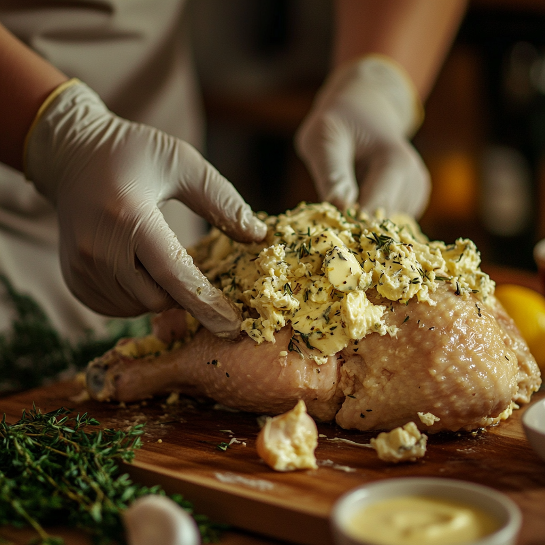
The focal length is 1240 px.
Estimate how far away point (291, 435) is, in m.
0.686
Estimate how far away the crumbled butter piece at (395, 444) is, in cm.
69.0
